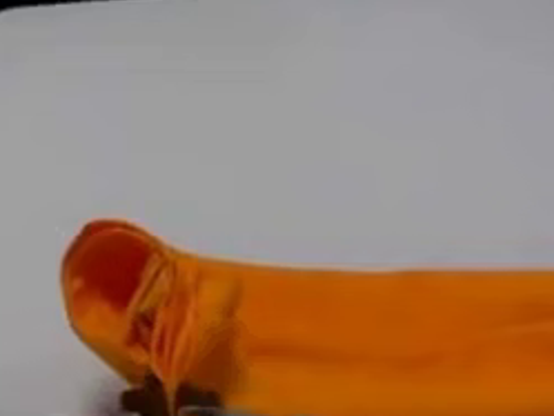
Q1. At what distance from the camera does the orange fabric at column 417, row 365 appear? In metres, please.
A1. 0.308 metres

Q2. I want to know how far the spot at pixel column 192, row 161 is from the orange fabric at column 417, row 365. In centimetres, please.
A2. 19.4 centimetres

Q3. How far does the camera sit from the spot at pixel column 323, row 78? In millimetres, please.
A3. 524 millimetres

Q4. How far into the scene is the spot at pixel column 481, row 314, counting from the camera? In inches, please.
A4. 12.9 inches

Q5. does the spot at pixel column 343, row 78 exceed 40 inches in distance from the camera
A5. No

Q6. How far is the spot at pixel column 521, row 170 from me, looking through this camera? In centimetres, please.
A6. 44.4 centimetres

